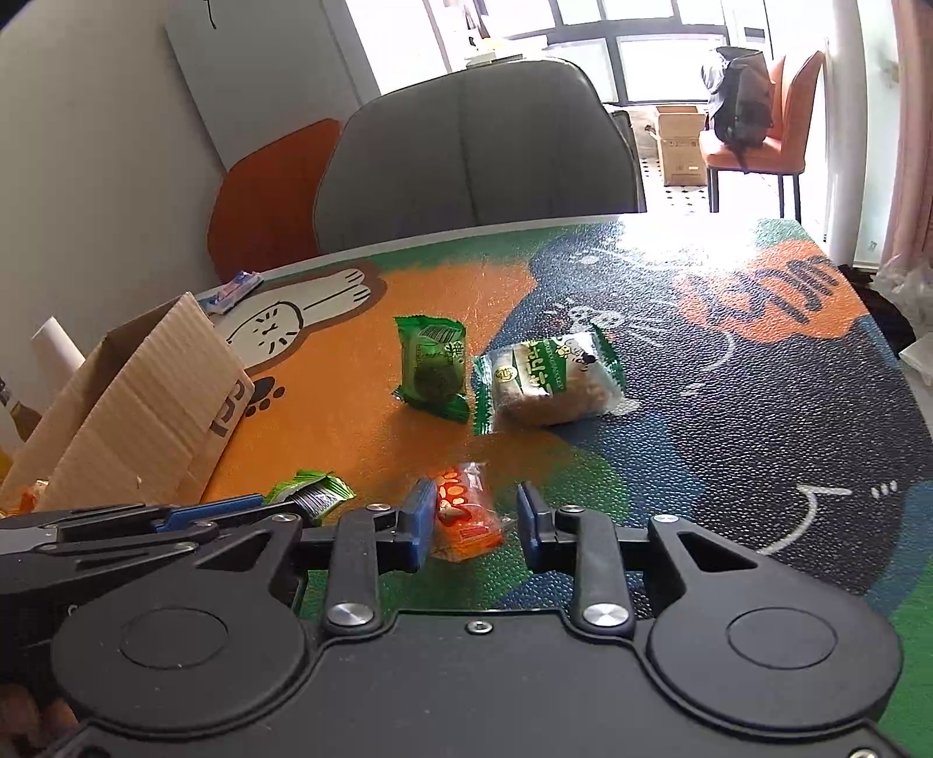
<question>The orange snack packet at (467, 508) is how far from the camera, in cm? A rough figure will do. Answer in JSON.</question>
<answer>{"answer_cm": 13}</answer>
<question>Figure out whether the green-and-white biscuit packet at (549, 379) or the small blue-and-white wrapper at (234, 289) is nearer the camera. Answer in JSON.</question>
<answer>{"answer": "green-and-white biscuit packet"}</answer>
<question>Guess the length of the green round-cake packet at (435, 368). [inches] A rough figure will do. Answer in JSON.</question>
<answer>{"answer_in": 2}</answer>
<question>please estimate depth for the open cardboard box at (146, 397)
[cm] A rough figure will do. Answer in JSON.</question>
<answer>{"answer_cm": 21}</answer>
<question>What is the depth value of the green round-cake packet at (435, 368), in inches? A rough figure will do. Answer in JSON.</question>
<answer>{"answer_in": 9}</answer>
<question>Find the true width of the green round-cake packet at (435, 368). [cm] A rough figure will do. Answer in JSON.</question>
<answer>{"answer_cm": 4}</answer>
